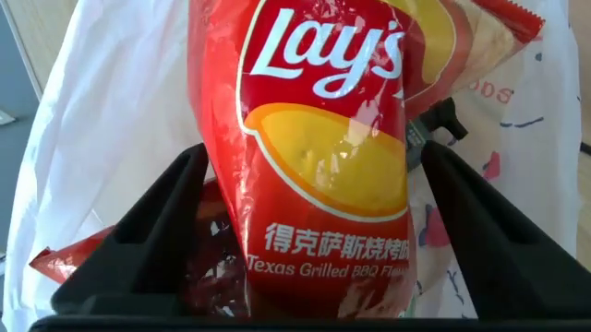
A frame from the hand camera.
Check whether point (76,45) lies at a greater depth than point (467,137).
1) Yes
2) No
1
What's the camera depth reading for point (437,252)?
1) 17.2 centimetres
2) 4.5 centimetres
3) 2.3 centimetres
4) 8.9 centimetres
1
I'd like to know the distance between point (76,45) and point (437,252).
1) 8.5 centimetres
2) 15.5 centimetres
3) 4.7 centimetres
4) 28.3 centimetres
4
